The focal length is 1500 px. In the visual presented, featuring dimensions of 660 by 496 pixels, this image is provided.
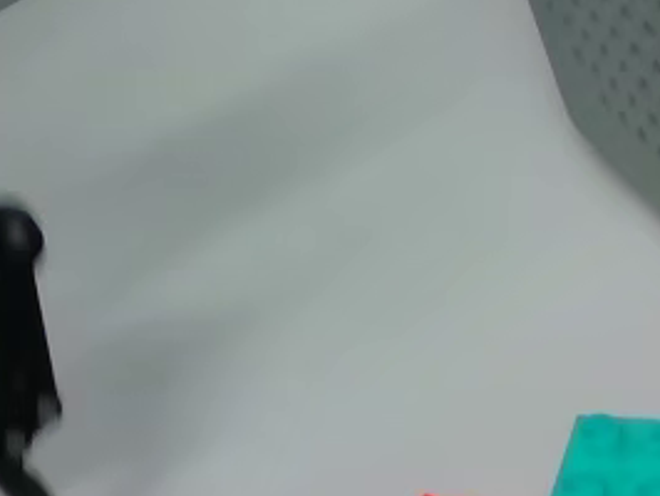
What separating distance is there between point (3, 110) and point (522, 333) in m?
0.281

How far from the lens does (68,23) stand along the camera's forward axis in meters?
0.639

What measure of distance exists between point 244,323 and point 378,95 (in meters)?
0.108

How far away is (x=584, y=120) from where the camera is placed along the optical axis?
0.419m

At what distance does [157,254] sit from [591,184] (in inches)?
5.51

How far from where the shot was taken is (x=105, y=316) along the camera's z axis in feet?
1.536

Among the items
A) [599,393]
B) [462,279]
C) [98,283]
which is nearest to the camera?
[599,393]

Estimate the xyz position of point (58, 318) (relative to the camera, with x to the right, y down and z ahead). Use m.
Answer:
(-0.087, 0.023, 0.476)

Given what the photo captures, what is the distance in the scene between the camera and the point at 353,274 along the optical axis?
44.2 centimetres

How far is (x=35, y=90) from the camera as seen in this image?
602 millimetres

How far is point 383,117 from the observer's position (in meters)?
0.498

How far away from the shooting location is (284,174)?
493mm

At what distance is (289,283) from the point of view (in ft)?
1.470

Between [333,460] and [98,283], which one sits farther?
[98,283]

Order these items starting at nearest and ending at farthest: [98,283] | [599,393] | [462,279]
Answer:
1. [599,393]
2. [462,279]
3. [98,283]

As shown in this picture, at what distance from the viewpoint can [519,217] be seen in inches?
17.13

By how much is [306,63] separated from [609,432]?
0.755 feet

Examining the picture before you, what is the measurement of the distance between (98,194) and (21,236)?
20.7 cm

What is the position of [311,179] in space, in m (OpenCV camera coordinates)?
(-0.006, -0.022, 0.485)

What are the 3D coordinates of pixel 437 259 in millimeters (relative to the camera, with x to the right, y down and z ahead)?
(31, 3, 433)

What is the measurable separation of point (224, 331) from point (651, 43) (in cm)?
16.0

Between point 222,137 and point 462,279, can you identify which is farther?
point 222,137
